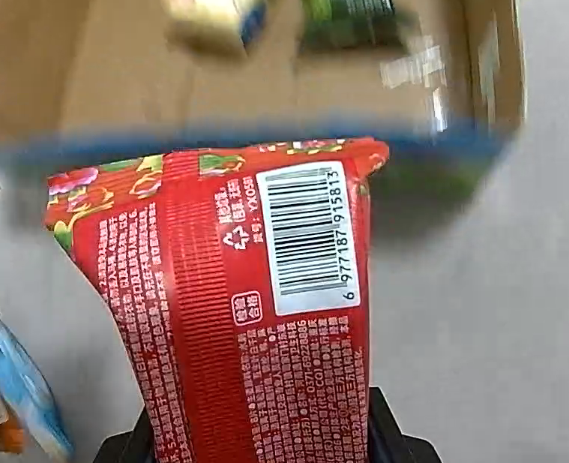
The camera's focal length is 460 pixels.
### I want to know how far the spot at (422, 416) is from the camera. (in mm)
Roughly 256 mm from the viewpoint.

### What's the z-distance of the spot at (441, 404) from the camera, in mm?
Close to 256 mm.

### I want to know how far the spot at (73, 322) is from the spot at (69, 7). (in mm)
Roughly 263 mm.

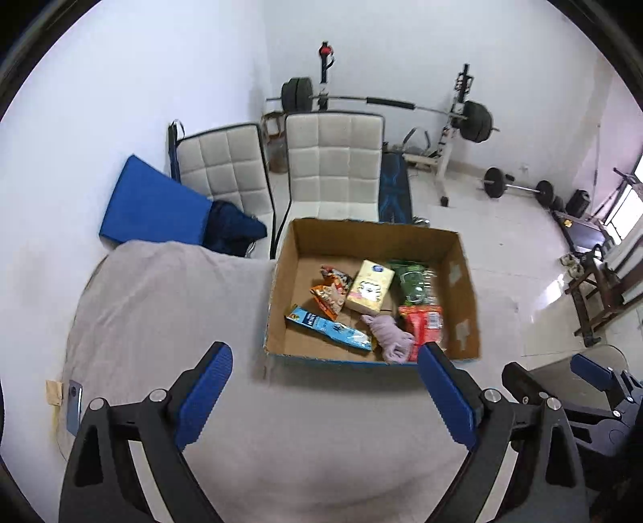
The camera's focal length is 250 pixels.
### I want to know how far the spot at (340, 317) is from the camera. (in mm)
Roughly 468 mm from the viewpoint.

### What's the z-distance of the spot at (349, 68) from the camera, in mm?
Close to 1396 mm.

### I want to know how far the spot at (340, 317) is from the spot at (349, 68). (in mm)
Roughly 1894 mm.

